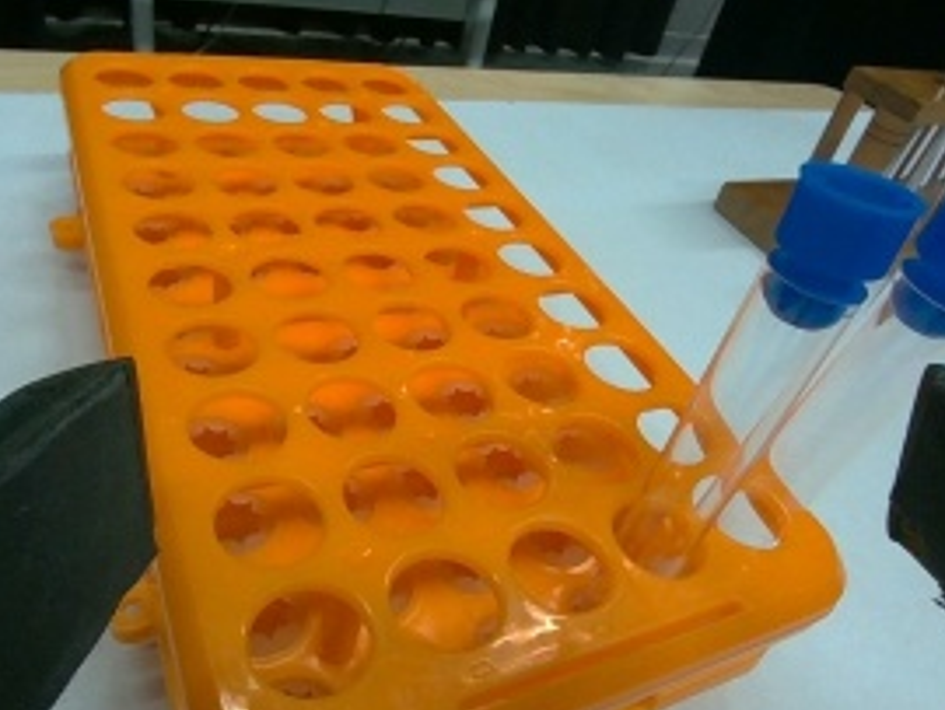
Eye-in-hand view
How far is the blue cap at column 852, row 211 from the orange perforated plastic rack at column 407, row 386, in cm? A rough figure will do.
9 cm
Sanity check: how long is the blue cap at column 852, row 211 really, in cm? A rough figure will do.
2 cm
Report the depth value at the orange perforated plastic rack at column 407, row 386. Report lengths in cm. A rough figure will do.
16 cm
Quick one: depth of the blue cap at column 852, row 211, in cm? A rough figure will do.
10 cm
